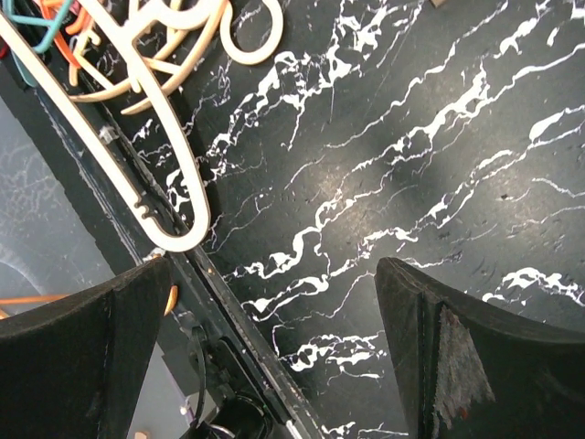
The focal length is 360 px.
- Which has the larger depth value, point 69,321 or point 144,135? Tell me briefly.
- Of point 69,321 and point 144,135, the more remote from the camera is point 144,135.
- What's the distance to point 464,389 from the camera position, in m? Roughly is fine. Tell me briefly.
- The camera sees point 464,389 at a depth of 0.08 m.
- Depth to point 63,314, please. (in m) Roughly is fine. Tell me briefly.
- The distance from the camera to point 63,314 is 0.08 m.
